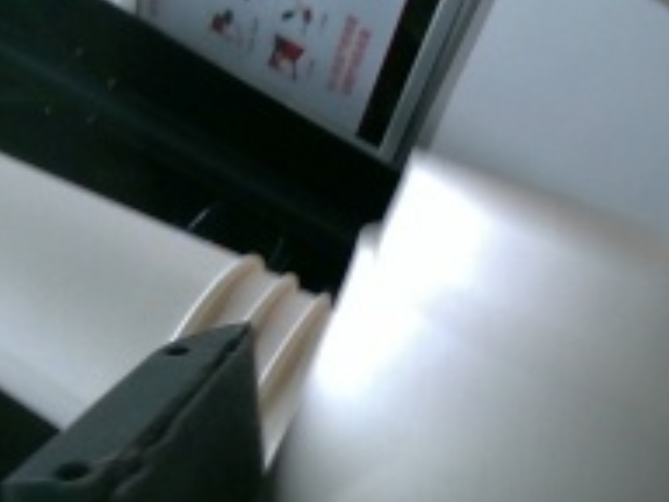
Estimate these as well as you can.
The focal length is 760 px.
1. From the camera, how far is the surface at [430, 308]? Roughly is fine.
0.07 meters.
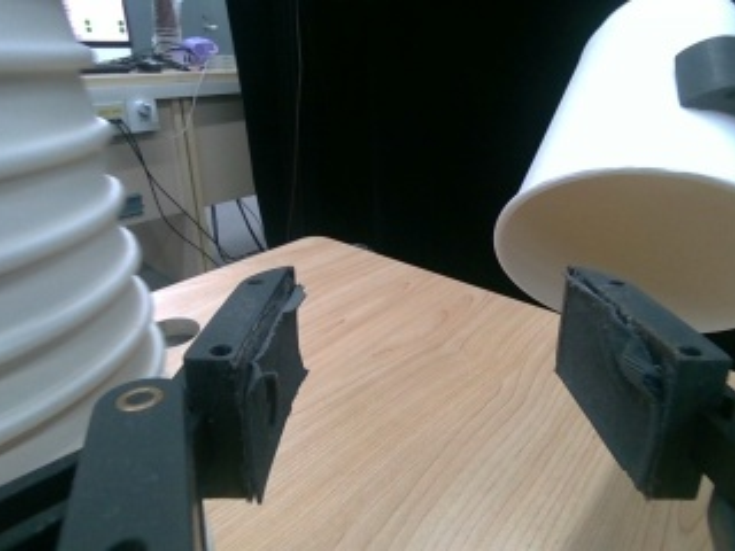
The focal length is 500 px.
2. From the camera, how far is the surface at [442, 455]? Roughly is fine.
0.30 meters.
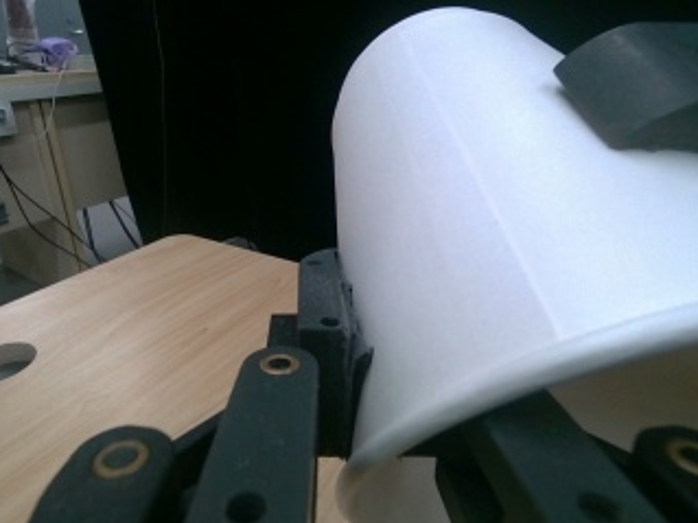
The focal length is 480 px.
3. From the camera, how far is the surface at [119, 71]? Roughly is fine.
1.17 meters.
